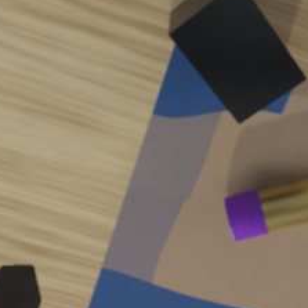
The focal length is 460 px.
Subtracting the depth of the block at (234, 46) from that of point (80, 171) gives 0.062 metres.
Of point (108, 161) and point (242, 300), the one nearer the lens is point (108, 161).
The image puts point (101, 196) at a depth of 0.203 metres.
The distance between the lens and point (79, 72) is 0.175 metres.
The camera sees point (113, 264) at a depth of 0.220 metres.
